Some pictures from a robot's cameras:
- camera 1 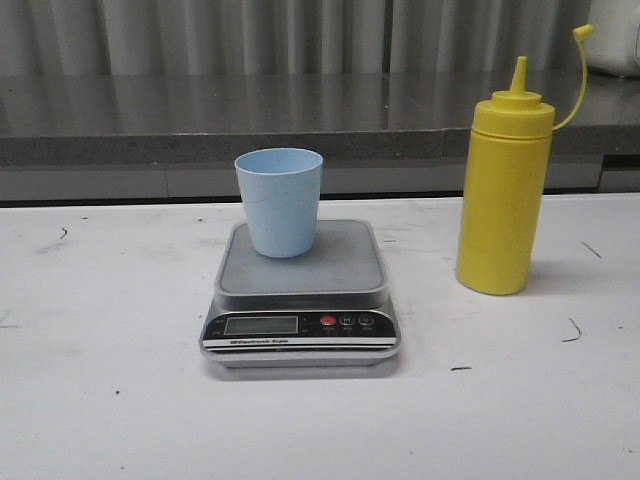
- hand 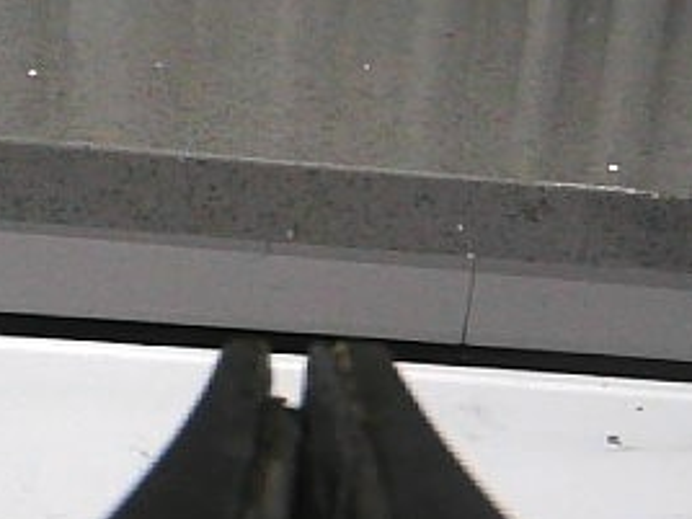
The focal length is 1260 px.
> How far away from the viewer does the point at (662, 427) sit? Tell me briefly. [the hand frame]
57.9 centimeters from the camera.
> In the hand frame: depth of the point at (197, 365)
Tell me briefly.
Roughly 58.5 centimeters.
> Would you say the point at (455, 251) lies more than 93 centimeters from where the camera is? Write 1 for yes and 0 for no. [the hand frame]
0
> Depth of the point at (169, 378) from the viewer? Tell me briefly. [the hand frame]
I'd say 56.9 centimeters.
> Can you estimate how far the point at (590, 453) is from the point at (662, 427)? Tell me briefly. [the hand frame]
The distance is about 4.8 centimeters.
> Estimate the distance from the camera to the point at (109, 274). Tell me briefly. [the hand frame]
It's about 59.0 centimeters away.
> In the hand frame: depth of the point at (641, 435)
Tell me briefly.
Roughly 56.9 centimeters from the viewpoint.
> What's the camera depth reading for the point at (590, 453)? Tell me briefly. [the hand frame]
I'd say 54.9 centimeters.
